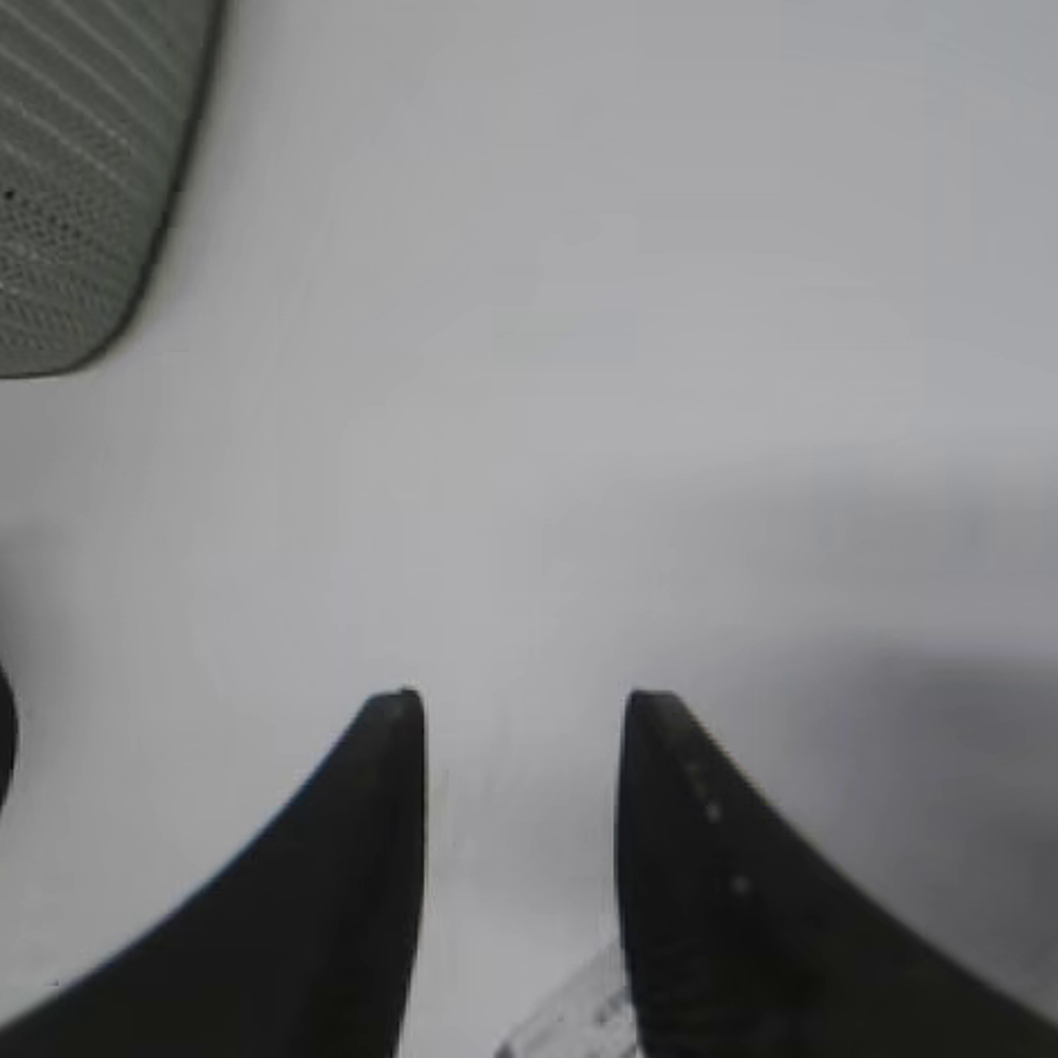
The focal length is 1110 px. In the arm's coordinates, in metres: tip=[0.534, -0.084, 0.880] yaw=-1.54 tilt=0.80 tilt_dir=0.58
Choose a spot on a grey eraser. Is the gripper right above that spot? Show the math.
Grey eraser: at (580, 1027)
Going straight down, the gripper lands at: (787, 810)
Offset right in the picture ≈ -0.039 m
Offset up in the picture ≈ -0.040 m
Picture right, in the arm's axes = (cos(yaw), sin(yaw)) = (cos(-1.54), sin(-1.54)) = (0.031, -1.000)
Picture up, in the arm's axes = (-sin(yaw), cos(yaw)) = (1.000, 0.031)
Move = offset right × picture right + offset up × picture up = -0.039 × (0.031, -1.000) + (-0.040) × (1.000, 0.031) = (-0.041, 0.038) m
Target = tip + move = (0.534, -0.084) + (-0.041, 0.038) = (0.493, -0.046) m
Distance to move = √((-0.041)² + 0.038²) = 0.056 m
Lined up (within 0.02 m)? 0.056 ≥ 0.02, so no
